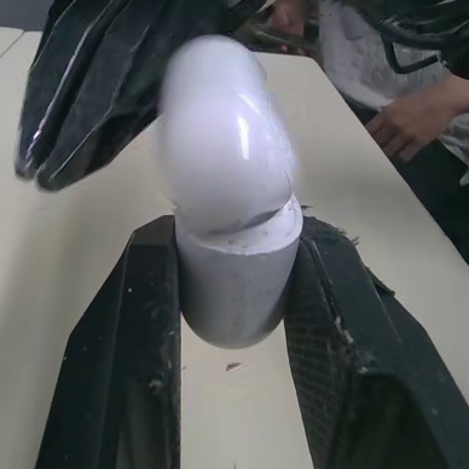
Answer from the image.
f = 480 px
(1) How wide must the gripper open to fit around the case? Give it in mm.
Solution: 18
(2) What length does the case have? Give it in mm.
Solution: 53
